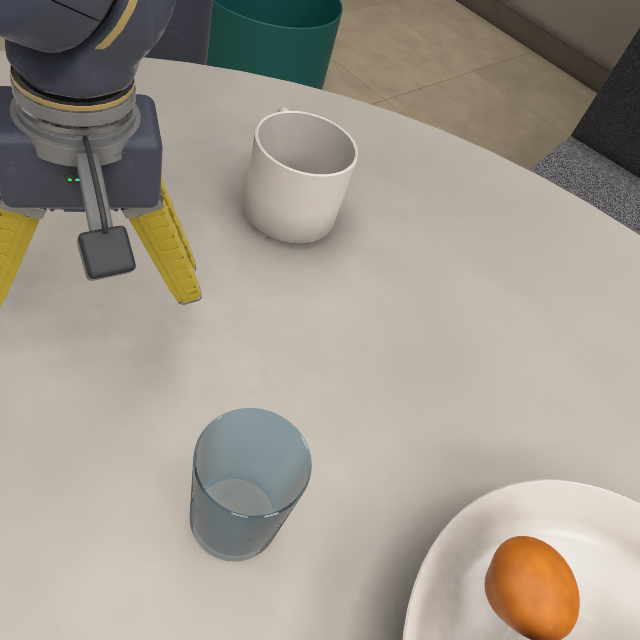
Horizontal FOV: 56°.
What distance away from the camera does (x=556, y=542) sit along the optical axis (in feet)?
1.47

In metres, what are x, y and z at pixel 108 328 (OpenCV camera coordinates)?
(-0.174, 0.007, 0.496)

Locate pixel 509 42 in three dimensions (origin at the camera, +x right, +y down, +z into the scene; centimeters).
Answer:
(93.0, -136.2, 296.4)

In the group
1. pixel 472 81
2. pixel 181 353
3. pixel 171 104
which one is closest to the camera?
pixel 181 353

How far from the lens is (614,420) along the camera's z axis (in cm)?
56.3

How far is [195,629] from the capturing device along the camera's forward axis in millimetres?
374

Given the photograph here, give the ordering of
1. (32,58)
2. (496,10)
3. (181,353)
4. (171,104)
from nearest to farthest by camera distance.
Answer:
(32,58), (181,353), (171,104), (496,10)

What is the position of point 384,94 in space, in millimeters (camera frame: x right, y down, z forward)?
(252, -880, 2358)

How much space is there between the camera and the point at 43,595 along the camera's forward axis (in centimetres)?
36.6

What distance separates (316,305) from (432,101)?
6.847 ft

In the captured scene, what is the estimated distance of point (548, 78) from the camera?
9.213ft

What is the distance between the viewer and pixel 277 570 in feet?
1.34

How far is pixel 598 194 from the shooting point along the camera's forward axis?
133.3 centimetres

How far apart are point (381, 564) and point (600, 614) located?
162mm

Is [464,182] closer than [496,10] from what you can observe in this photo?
Yes

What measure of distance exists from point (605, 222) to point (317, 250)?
0.40m

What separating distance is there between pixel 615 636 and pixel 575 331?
29.8 cm

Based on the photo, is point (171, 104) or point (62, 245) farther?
point (171, 104)

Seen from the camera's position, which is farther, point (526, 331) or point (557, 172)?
point (557, 172)

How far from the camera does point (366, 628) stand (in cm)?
39.8

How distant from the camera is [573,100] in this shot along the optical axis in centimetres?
272.3

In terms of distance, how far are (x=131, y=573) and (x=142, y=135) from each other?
0.889 feet

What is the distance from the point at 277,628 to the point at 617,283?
1.769 feet
